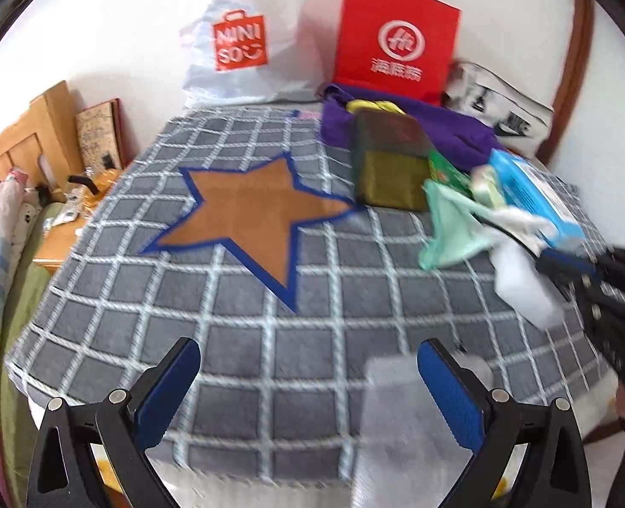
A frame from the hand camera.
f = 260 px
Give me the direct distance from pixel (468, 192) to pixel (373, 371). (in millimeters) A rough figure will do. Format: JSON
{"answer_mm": 188}
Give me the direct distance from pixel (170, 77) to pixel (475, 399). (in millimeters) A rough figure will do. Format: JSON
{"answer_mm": 740}
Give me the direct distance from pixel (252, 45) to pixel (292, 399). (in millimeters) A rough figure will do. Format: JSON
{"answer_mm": 437}
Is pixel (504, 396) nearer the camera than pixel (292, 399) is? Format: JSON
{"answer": true}
